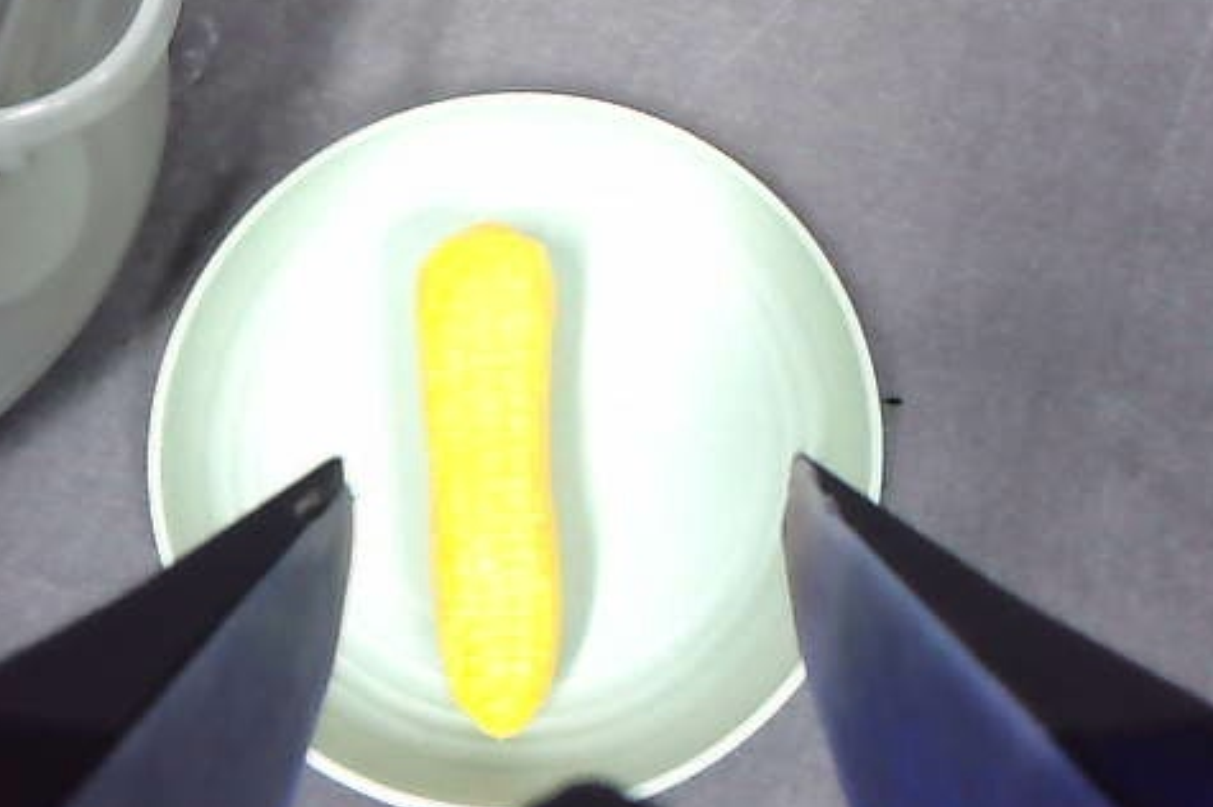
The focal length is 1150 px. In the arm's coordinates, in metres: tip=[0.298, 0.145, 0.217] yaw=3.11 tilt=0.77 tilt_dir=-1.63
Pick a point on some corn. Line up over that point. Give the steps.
Corn: pixel (494, 473)
Going straight down, the gripper lands at: (540, 629)
Error right in the picture ≈ -0.013 m
Error up in the picture ≈ 0.038 m
Picture right, in the arm's axes = (cos(yaw), sin(yaw)) = (cos(3.11), sin(3.11)) = (-1.000, 0.032)
Picture up, in the arm's axes = (-sin(yaw), cos(yaw)) = (-0.032, -1.000)
Move = error right · picture right + error up · picture up = -0.013 · (-1.000, 0.032) + 0.038 · (-0.032, -1.000) = (0.012, -0.038) m
New position = tip + move = (0.298, 0.145) + (0.012, -0.038) = (0.310, 0.107) m
Length of the move = √(0.012² + (-0.038)²) = 0.040 m
Lined up already (within 0.02 m)? 0.040 ≥ 0.02, so no
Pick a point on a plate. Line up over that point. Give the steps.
Plate: pixel (757, 297)
Going straight down, the gripper lands at: (540, 629)
Error right in the picture ≈ 0.062 m
Error up in the picture ≈ 0.097 m
Picture right, in the arm's axes = (cos(yaw), sin(yaw)) = (cos(3.11), sin(3.11)) = (-1.000, 0.032)
Picture up, in the arm's axes = (-sin(yaw), cos(yaw)) = (-0.032, -1.000)
Move = error right · picture right + error up · picture up = 0.062 · (-1.000, 0.032) + 0.097 · (-0.032, -1.000) = (-0.065, -0.095) m
New position = tip + move = (0.298, 0.145) + (-0.065, -0.095) = (0.233, 0.050) m
Length of the move = √((-0.065)² + (-0.095)²) = 0.115 m
Lined up already (within 0.02 m)? 0.115 ≥ 0.02, so no
